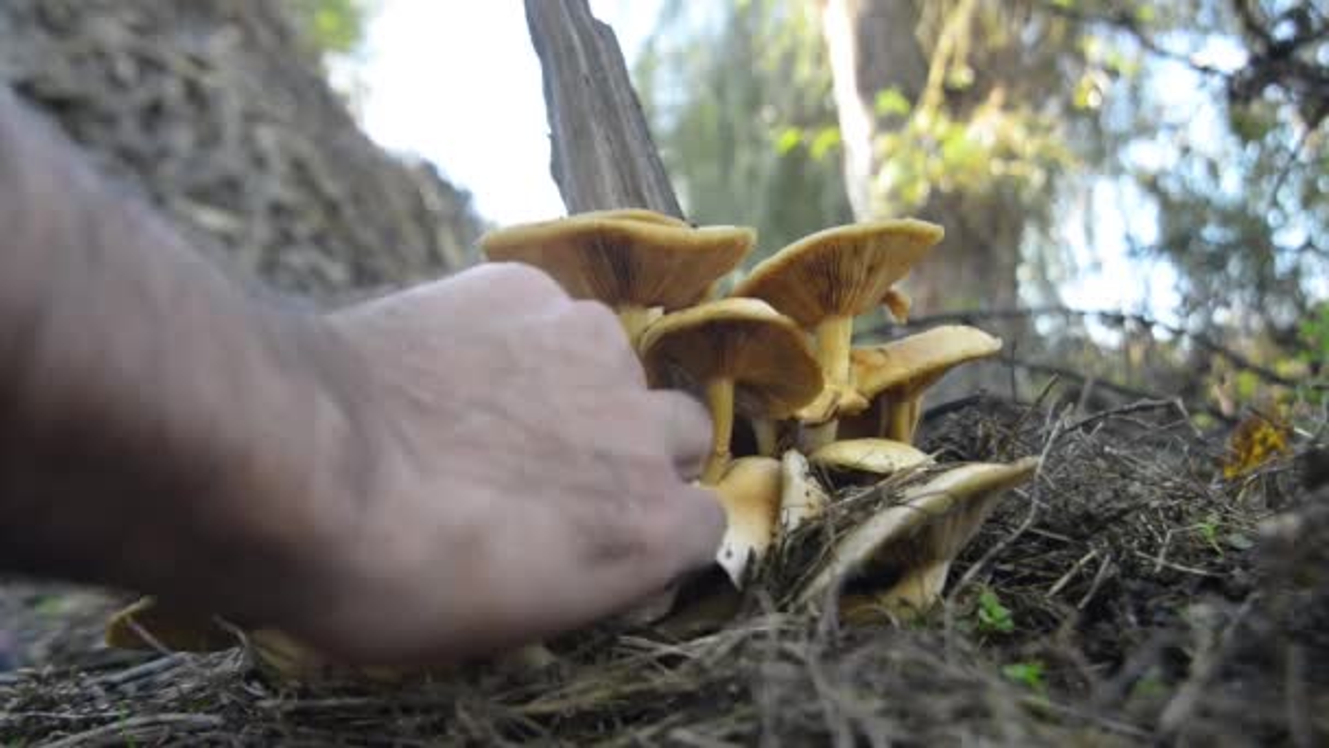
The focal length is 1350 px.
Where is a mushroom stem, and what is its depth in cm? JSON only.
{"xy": [836, 381], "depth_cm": 36.1}
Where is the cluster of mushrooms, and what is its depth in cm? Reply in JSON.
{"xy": [757, 407], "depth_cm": 37.4}
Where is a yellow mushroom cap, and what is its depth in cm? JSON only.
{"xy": [626, 256], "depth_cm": 34.7}
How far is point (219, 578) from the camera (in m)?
0.24
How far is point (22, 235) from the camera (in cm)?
21.8
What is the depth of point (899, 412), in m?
0.39
